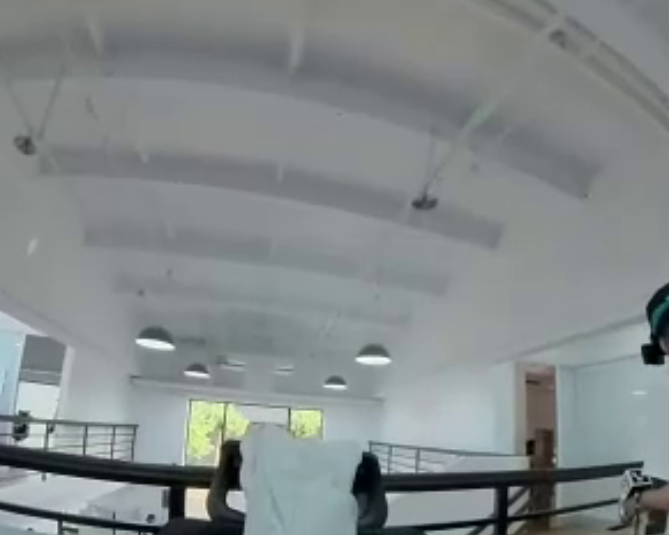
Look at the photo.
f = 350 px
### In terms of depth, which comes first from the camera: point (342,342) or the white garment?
The white garment is nearer.

